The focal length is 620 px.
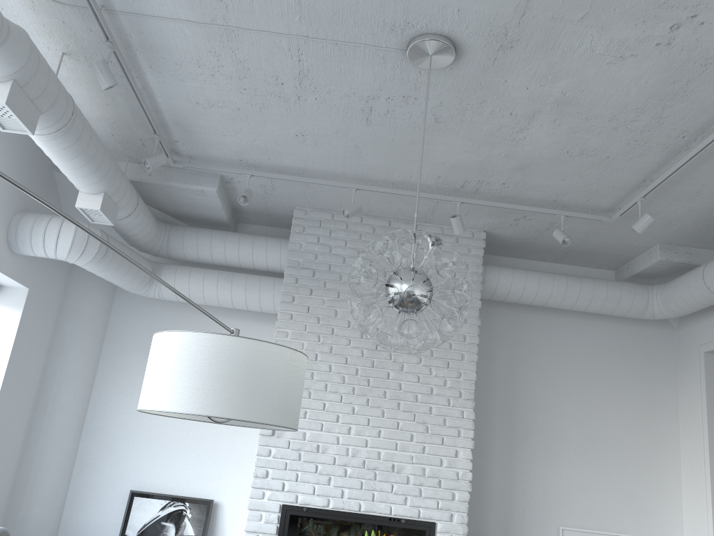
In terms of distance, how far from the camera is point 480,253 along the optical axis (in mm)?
5269

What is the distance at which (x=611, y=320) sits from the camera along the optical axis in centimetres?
579

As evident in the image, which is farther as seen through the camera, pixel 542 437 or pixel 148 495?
pixel 542 437

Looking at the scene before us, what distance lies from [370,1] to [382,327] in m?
1.51

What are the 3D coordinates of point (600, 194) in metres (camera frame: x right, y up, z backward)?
(1.75, 0.53, -4.44)

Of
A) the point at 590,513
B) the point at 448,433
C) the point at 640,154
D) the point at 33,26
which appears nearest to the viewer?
the point at 33,26

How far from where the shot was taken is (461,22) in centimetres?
292

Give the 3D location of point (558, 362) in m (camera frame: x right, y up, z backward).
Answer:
(1.83, -0.86, -5.64)

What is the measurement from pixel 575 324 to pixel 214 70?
3971 mm

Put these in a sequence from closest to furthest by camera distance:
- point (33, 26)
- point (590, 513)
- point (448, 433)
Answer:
point (33, 26) → point (448, 433) → point (590, 513)

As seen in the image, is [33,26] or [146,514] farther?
[146,514]

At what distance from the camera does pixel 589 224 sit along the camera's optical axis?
4.96 metres

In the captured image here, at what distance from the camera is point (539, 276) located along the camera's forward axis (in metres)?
5.37

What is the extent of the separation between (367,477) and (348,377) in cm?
76

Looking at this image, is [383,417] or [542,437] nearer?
[383,417]

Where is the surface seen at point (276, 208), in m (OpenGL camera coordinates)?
(-0.70, 0.52, -5.41)

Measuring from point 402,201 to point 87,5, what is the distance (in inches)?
104

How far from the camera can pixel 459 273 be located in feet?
17.1

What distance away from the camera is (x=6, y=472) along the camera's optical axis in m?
4.68

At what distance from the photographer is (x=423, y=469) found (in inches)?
187

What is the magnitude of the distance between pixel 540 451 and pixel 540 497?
384 millimetres

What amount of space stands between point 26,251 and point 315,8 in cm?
278

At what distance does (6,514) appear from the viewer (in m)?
4.75
